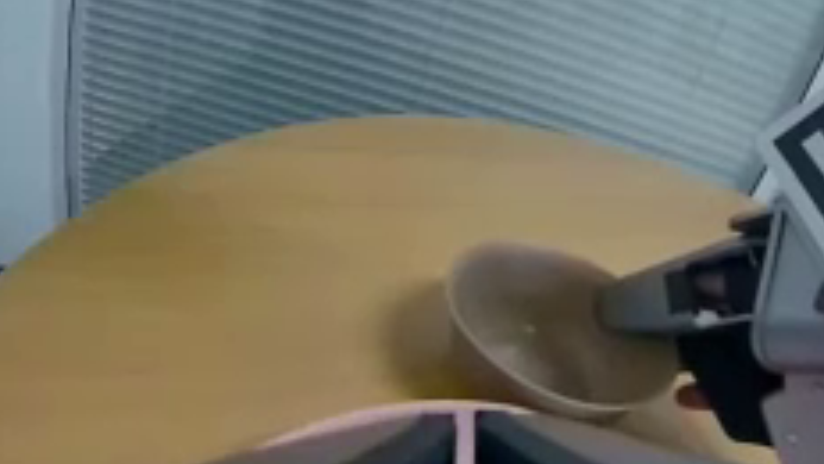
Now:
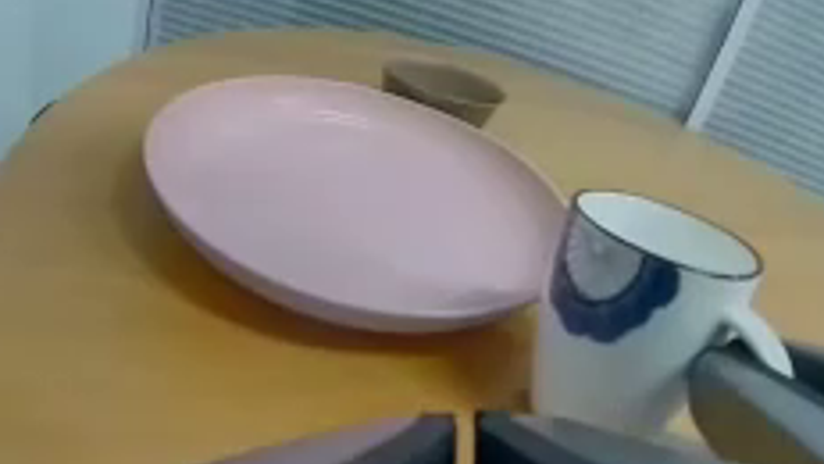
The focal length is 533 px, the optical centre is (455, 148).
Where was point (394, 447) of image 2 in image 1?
on the gripper
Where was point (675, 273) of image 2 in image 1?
moved
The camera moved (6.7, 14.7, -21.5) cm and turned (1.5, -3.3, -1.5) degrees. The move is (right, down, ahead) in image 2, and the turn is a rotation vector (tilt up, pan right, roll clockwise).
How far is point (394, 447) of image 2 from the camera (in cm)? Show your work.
In image 1: it moves with the camera, so can't triangulate
Depth ≈ 8.6 cm
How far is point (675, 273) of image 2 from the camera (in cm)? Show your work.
In image 1: it moved, so can't triangulate
Depth ≈ 16.5 cm
